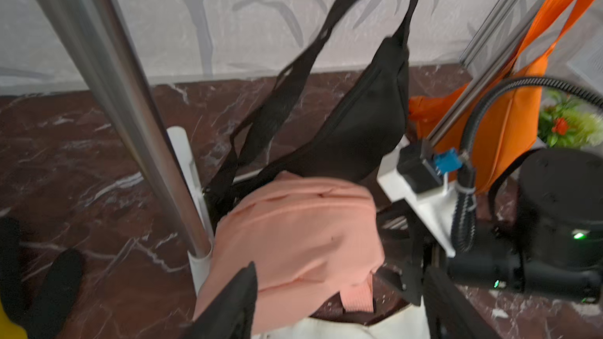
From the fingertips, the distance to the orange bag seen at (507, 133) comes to 34cm.
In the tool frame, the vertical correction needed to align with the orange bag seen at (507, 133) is 7cm down.
